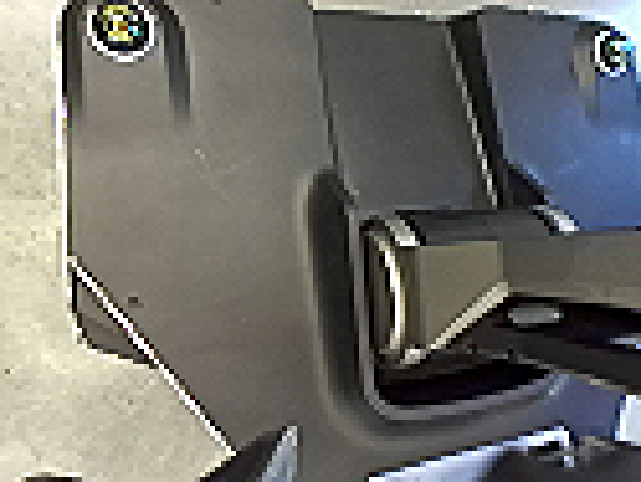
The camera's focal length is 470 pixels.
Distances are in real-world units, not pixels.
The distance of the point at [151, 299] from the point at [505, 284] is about 10.7 inches.
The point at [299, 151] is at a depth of 16.9 inches.
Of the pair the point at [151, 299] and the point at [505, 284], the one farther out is the point at [151, 299].
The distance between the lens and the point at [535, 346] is 9.9 inches.
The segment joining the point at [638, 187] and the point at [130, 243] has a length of 22.1 inches.
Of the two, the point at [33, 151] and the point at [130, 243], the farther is the point at [33, 151].
